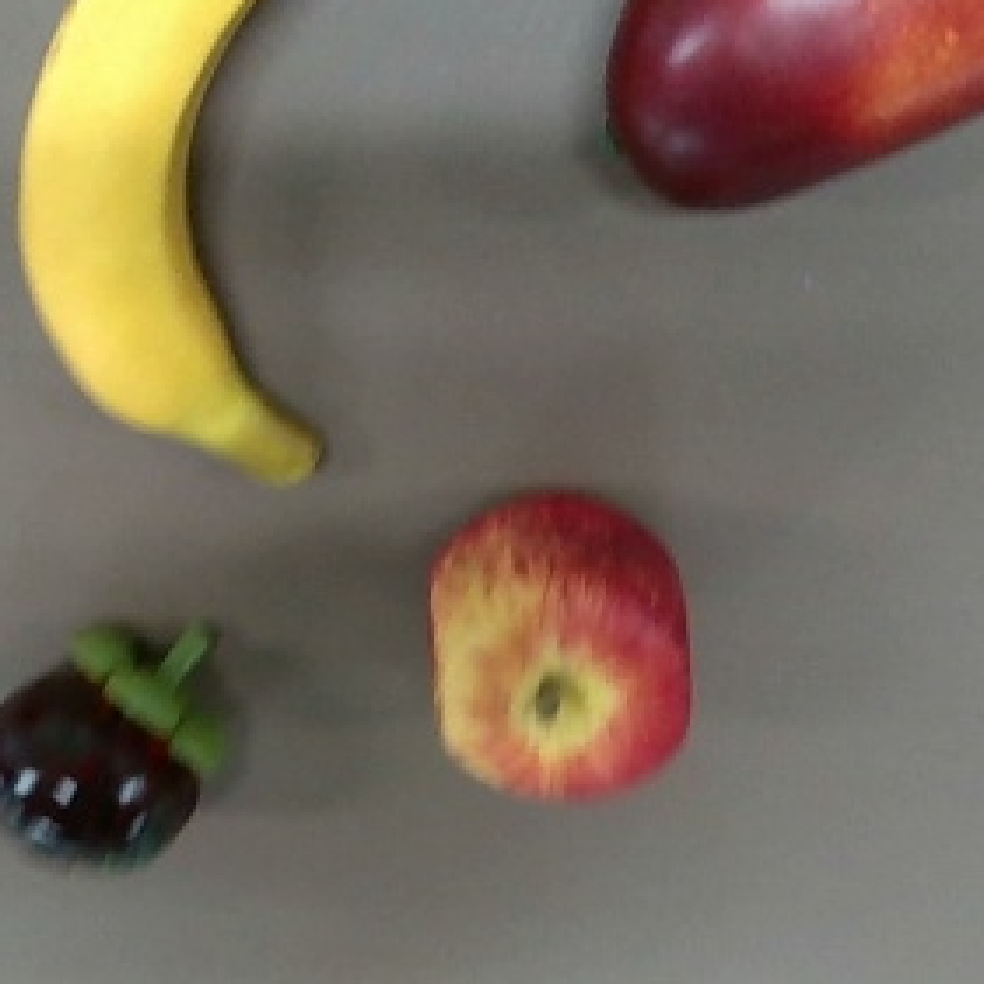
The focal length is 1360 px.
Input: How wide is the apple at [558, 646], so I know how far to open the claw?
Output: 62mm
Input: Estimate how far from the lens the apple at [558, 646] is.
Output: 318mm
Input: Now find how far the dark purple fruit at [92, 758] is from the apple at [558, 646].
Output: 129mm
